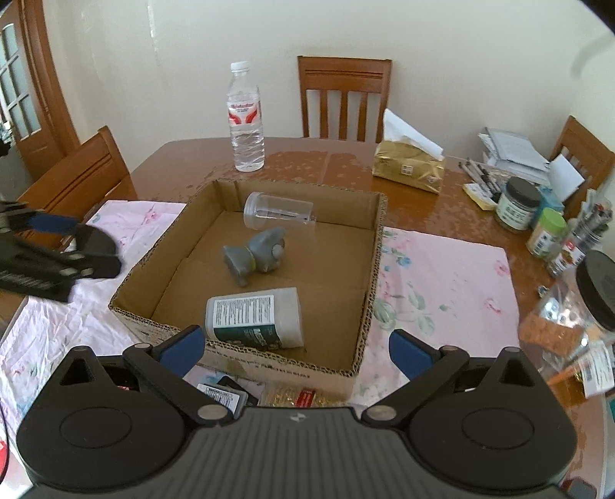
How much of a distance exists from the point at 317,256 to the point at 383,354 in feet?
0.488

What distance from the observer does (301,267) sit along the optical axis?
1.166ft

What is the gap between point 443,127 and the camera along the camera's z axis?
41.85 inches

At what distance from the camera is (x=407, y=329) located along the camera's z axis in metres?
0.299

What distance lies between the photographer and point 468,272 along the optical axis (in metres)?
0.343

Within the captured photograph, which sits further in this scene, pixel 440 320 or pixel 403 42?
pixel 403 42

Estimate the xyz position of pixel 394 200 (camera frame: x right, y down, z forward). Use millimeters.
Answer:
(164, -108, 461)

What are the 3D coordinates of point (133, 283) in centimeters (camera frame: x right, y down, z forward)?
(-18.1, 2.2, 27.9)

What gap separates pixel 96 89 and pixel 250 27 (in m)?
1.077

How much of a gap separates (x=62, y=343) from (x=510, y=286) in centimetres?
63.8

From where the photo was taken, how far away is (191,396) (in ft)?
0.201

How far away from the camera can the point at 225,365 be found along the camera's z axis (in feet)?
0.816

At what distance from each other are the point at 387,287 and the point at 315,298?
9.2 cm

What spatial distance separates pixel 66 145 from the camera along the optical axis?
54.76 inches

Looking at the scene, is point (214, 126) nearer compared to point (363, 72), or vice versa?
point (363, 72)

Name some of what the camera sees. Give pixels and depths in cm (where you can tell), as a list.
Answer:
- pink floral cloth (442, 280): 33.8 cm
- clear lidded jar (279, 211)
- glossy brown wooden table (338, 161): 55.3 cm
- open cardboard box (369, 307): 23.4 cm
- white labelled plastic bottle (256, 317): 23.5 cm

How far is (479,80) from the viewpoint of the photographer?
84.4cm

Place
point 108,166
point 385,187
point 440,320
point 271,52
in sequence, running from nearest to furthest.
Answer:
point 440,320 < point 385,187 < point 108,166 < point 271,52
